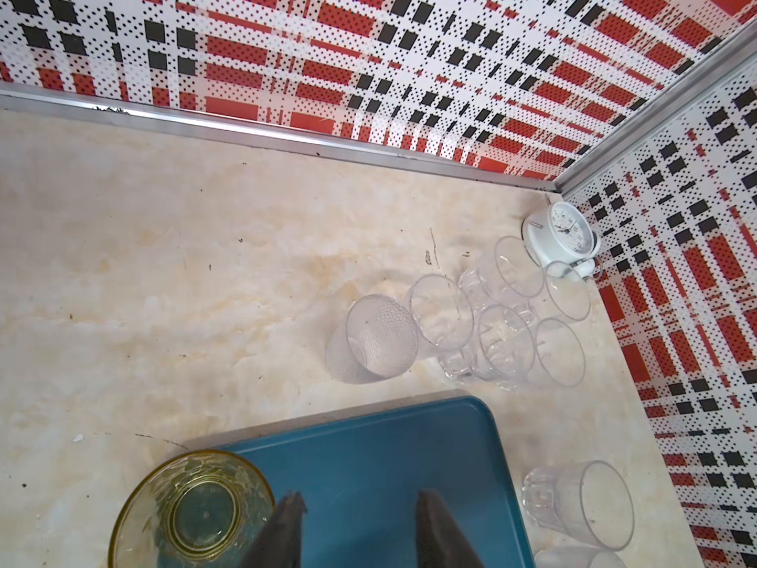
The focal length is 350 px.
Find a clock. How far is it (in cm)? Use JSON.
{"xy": [560, 237], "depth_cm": 59.0}
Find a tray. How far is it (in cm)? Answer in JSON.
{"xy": [360, 464], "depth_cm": 38.1}
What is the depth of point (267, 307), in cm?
40.1
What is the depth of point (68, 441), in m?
0.294
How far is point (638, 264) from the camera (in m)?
0.672
